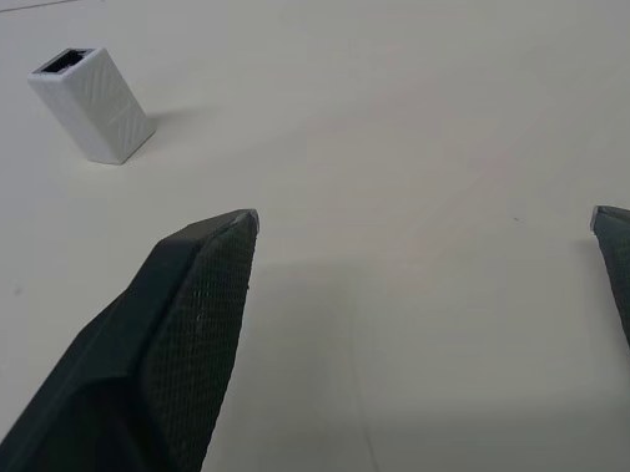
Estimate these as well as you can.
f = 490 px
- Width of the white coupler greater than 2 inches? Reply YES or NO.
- NO
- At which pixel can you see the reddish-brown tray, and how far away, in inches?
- This photo doesn't show any reddish-brown tray.
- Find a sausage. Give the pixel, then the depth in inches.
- I don't see a sausage.
